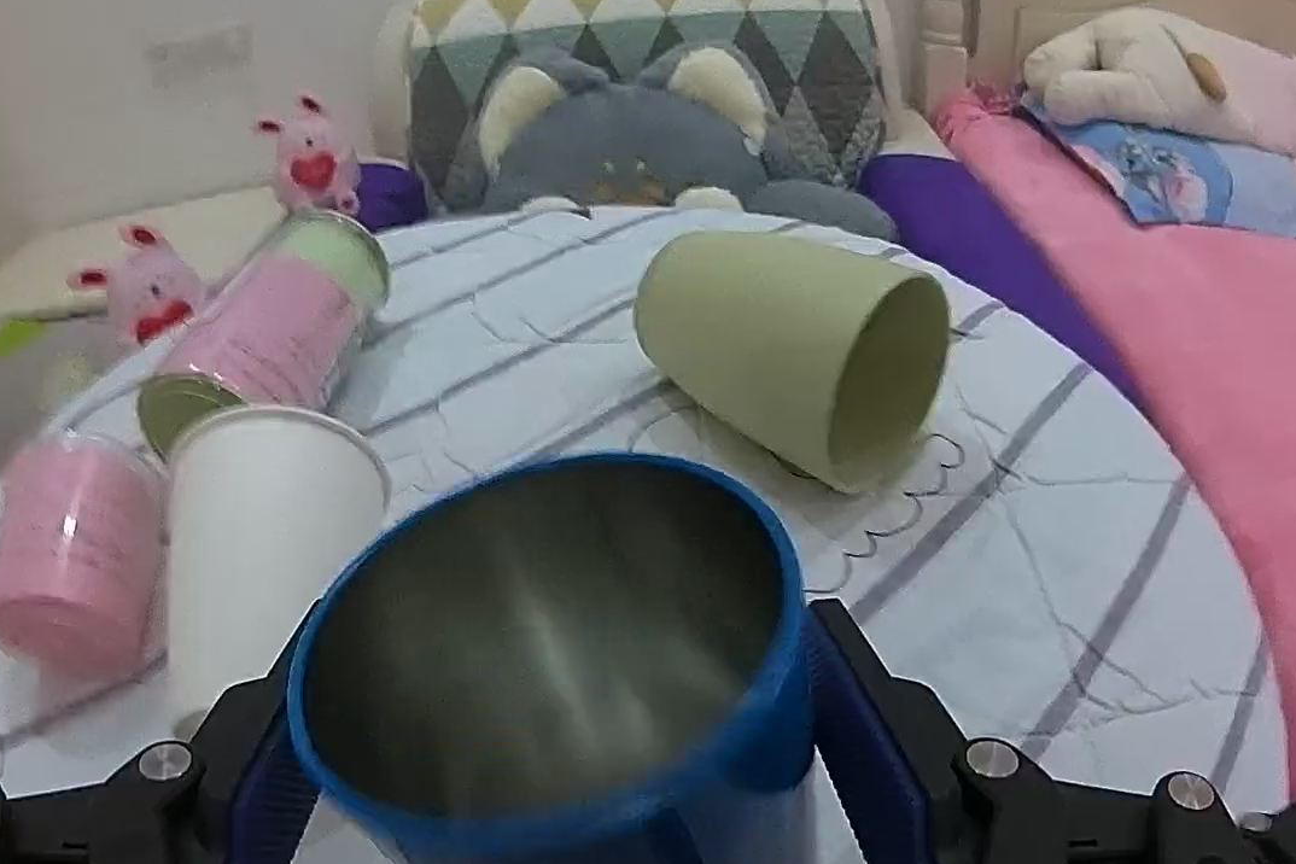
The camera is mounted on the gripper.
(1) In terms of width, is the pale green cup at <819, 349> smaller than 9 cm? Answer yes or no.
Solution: yes
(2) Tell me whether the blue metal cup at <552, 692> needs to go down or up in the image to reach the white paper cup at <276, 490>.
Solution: up
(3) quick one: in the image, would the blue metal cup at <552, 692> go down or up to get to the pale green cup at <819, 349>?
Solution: up
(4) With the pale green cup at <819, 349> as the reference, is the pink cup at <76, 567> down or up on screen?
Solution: down
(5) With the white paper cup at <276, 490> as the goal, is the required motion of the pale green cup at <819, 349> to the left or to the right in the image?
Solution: left
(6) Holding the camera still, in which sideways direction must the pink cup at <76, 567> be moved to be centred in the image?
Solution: right
